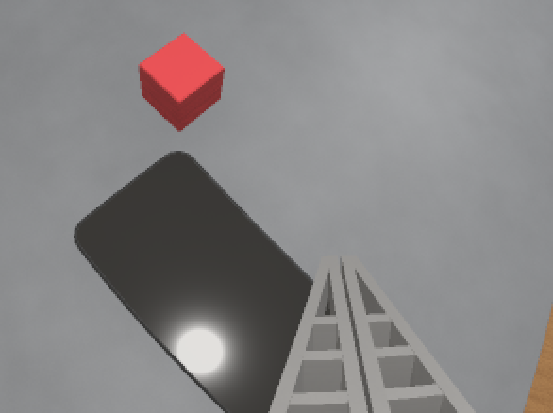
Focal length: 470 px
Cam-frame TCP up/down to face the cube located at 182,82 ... Up.
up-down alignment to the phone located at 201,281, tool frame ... 6.4 cm down.
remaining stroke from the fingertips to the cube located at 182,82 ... 13.6 cm.
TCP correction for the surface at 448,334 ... 7.4 cm to the right, 10.7 cm down.
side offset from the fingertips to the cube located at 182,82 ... 6.7 cm to the left.
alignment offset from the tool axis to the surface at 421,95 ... 7.5 cm to the right, 0.5 cm up.
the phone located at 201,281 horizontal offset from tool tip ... 5.5 cm to the left.
